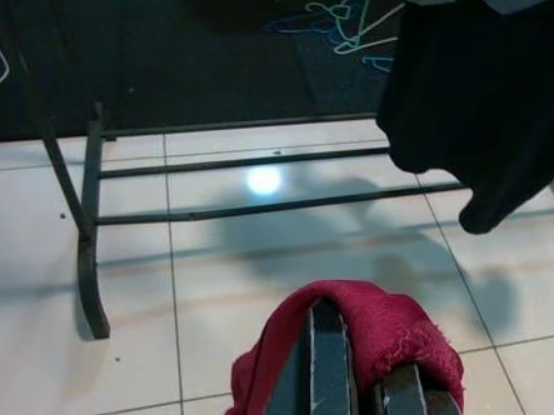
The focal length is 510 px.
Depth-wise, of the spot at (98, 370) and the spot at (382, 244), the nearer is the spot at (98, 370).
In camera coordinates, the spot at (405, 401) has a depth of 70 mm.
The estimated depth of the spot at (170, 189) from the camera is 1157 mm.
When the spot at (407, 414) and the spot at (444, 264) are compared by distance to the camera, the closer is the spot at (407, 414).
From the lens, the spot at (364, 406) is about 74 mm away.
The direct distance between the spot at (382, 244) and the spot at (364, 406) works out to 1030 mm.
